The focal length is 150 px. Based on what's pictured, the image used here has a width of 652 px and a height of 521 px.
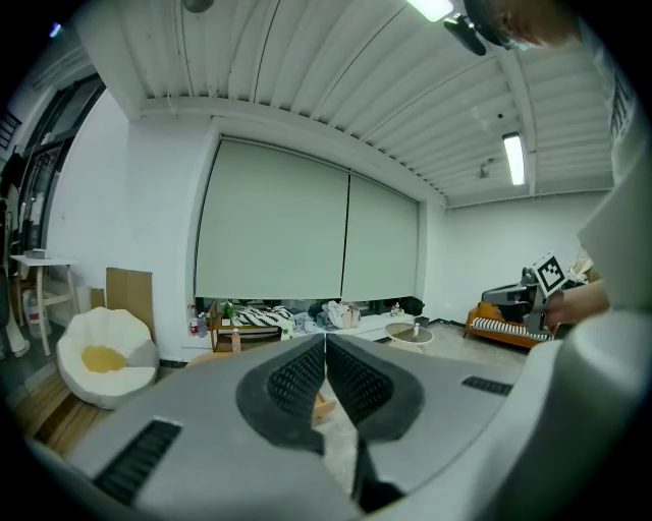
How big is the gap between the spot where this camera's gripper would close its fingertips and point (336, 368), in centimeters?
2.7

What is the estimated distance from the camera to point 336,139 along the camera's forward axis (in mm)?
1652

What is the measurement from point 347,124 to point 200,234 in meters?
2.150

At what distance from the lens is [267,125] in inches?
52.31

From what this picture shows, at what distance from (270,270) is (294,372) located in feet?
5.571

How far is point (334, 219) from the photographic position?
2.000m

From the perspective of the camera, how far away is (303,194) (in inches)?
70.82

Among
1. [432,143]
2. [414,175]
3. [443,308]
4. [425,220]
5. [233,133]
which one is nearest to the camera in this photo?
[233,133]

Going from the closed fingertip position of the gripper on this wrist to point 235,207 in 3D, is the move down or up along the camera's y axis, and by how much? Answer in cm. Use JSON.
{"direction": "up", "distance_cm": 63.0}

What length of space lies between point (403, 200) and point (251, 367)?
3228 mm

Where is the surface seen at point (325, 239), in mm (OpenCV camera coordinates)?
(0, -267, 1946)

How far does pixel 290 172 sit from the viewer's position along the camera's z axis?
1.718 meters

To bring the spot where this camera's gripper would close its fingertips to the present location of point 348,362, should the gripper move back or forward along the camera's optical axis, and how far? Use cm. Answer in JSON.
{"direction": "back", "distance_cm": 2.8}

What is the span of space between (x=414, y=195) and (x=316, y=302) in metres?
2.679

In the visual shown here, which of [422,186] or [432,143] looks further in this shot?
[422,186]

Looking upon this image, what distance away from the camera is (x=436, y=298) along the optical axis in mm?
2920

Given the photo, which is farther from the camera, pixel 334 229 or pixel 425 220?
pixel 425 220

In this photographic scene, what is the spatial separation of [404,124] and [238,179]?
2076mm

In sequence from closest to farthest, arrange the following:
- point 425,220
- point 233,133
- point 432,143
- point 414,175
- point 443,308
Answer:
point 233,133, point 432,143, point 414,175, point 425,220, point 443,308

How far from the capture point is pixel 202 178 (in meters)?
1.203

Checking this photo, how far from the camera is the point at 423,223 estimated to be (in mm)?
2769

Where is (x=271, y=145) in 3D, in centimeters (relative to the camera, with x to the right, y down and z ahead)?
(-66.1, -142.1, 158.0)

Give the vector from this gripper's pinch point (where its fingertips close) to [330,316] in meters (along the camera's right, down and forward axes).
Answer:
(0.055, 0.654, 1.757)

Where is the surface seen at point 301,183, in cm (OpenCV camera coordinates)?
(-30.2, -95.2, 178.1)

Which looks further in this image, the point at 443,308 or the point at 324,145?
the point at 443,308

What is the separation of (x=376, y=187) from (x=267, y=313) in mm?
2384

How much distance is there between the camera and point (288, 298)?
5.777 ft
